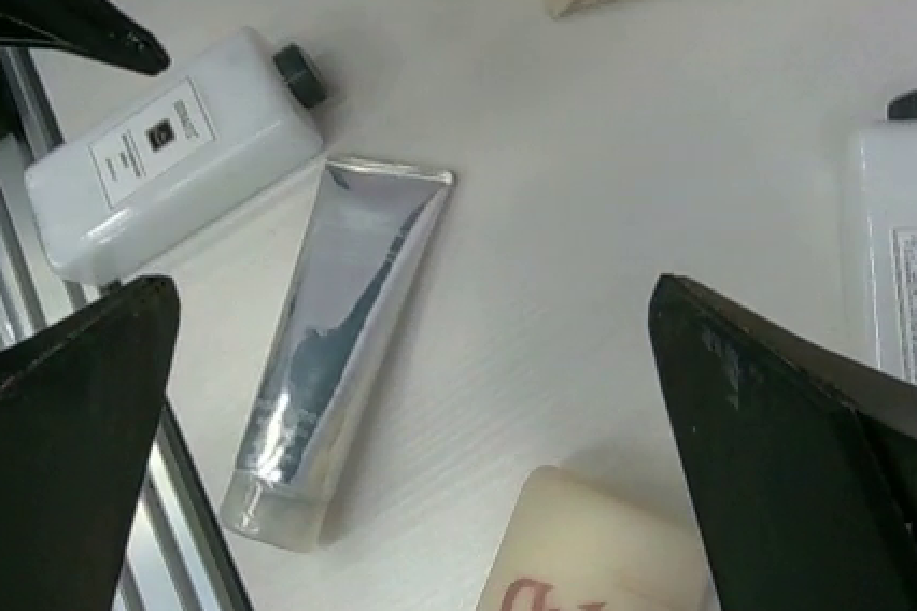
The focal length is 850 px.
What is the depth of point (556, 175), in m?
0.427
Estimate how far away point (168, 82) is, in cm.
46.9
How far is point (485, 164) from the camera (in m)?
0.442
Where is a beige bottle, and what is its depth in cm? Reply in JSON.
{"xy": [595, 588], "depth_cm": 31.0}
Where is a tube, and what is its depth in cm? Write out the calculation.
Position in the image: (375, 211)
Edge pixels: (267, 540), (392, 165)
Apparent size = sqrt((392 - 267)^2 + (540 - 165)^2) = 395 px
True size: about 19.4 cm
Depth = focal length * true size / apparent size = 850 * 19.4 / 395 = 41.7 cm
